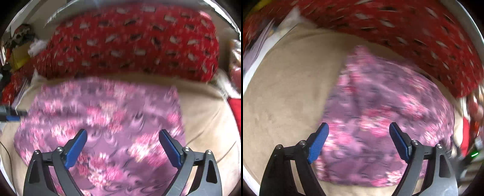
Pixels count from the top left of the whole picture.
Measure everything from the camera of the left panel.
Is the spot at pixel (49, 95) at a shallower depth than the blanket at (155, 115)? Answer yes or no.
no
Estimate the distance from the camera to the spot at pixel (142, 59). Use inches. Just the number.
11.7
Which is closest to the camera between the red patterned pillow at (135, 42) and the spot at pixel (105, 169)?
spot at pixel (105, 169)
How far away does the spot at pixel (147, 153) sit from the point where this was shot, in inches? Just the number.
4.4
